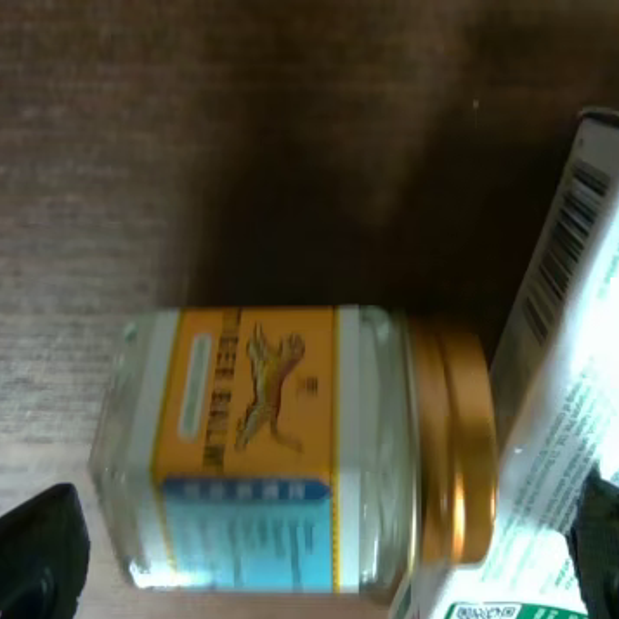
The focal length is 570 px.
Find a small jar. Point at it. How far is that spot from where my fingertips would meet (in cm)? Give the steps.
Where the fingertips would meet: at (329, 512), depth ≈ 9.5 cm
Small jar: at (295, 460), depth ≈ 7.1 cm
Forward = object depth - fingertip depth = 7.1 - 9.5 = -2.4 cm
Right of the fingertips ≈ -0.4 cm
Down from the fingertips ≈ -1.5 cm
Total distance = √(forward² + right² + down²) = √((-2.4)² + (-0.4)² + (-1.5)²) = 2.9 cm
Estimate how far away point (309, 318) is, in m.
0.081
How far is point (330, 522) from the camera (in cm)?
7.2
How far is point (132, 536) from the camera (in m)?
0.074
